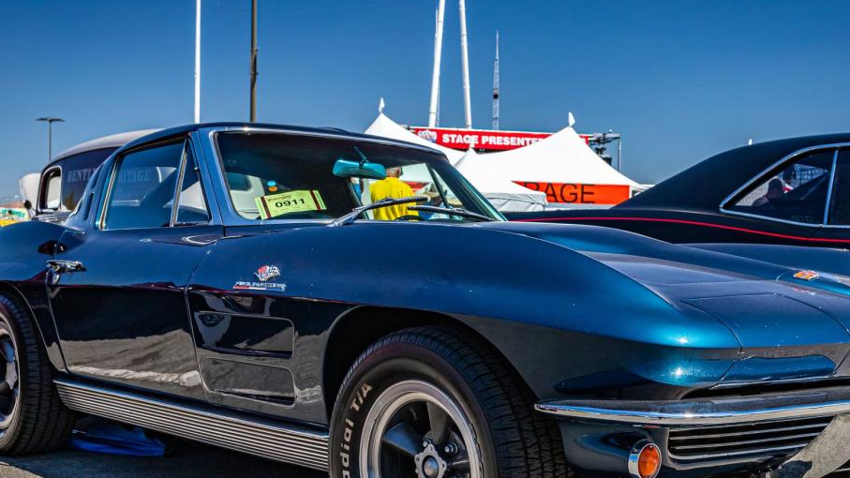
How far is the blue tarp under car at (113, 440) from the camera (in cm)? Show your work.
Edges: (72, 435), (167, 445)
Actual span ≈ 38.6 cm
Apparent span = √((167 - 72)² + (445 - 435)²) = 96 px
Focal length ≈ 1080 px
Distance = focal length × actual span / apparent span = 1080 × 38.6 / 96 = 434.2 cm
